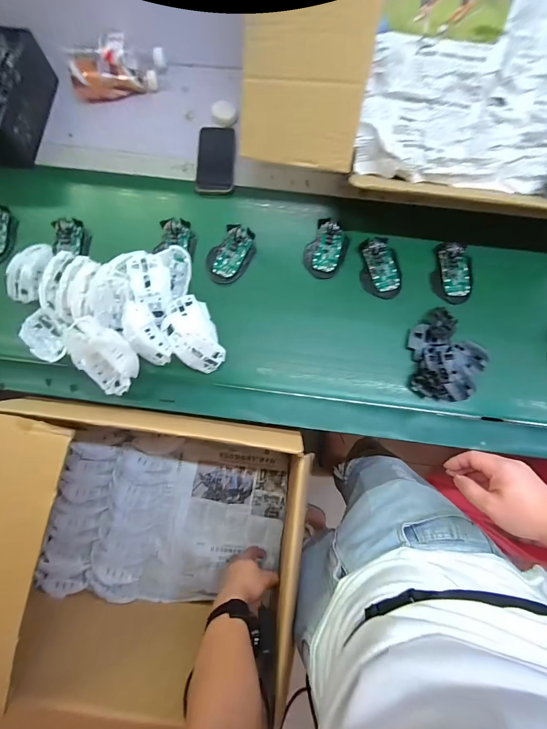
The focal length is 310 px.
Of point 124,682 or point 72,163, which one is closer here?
point 124,682

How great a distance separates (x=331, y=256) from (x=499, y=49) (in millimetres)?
342

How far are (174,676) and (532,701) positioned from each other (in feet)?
1.750

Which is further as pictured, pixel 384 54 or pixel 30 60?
pixel 30 60

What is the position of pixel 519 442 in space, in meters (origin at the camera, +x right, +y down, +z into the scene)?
(0.402, 0.127, 0.511)

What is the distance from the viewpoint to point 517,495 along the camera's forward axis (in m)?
0.364

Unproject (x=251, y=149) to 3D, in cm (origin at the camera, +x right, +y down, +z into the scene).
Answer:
(-3.4, -32.4, 47.1)

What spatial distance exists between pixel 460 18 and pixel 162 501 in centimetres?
94.3

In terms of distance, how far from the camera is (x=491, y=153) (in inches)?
19.54

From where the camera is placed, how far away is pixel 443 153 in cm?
49.5

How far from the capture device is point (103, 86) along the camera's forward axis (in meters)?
0.626

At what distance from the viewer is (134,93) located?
65.2 cm

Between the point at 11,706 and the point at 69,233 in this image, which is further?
the point at 69,233

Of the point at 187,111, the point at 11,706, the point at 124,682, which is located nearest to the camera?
the point at 11,706

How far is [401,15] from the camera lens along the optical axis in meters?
0.421

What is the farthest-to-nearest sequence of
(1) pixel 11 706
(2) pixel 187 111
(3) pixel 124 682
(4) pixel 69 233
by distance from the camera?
(2) pixel 187 111 → (4) pixel 69 233 → (3) pixel 124 682 → (1) pixel 11 706

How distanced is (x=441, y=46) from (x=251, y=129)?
28.0cm

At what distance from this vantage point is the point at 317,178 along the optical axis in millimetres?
607

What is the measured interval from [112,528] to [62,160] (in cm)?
73.8

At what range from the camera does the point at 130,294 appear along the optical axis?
49.9cm

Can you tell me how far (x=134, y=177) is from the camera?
0.620 m

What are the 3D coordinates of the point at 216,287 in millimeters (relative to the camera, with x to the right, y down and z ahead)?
(-102, -138, 558)

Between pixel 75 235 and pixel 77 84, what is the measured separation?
311 millimetres
